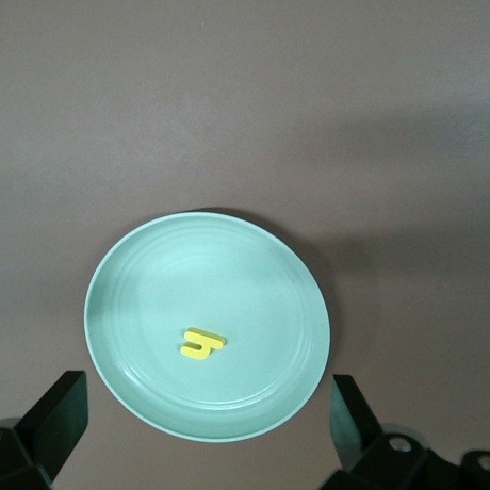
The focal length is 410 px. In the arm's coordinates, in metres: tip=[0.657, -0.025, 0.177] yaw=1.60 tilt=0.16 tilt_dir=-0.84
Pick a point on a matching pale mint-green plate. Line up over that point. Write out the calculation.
Matching pale mint-green plate: at (209, 272)
Going straight down, the gripper lands at: (249, 274)
Error right in the picture ~ -0.033 m
Error up in the picture ~ 0.001 m
Picture right, in the arm's axes = (cos(yaw), sin(yaw)) = (cos(1.60), sin(1.60)) = (-0.029, 1.000)
Picture up, in the arm's axes = (-sin(yaw), cos(yaw)) = (-1.000, -0.029)
Move = error right * picture right + error up * picture up = -0.033 * (-0.029, 1.000) + 0.001 * (-1.000, -0.029) = (0.000, -0.033) m
Goal = tip + move = (0.657, -0.025) + (0.000, -0.033) = (0.657, -0.058) m
Length of the move = sqrt(0.000**2 + (-0.033)**2) = 0.033 m
Already lined up (within 0.02 m)? 0.033 >= 0.02, so no
